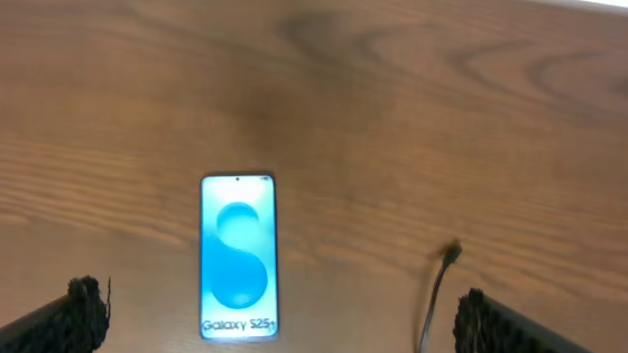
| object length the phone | 159 millimeters. |
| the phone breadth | 73 millimeters. |
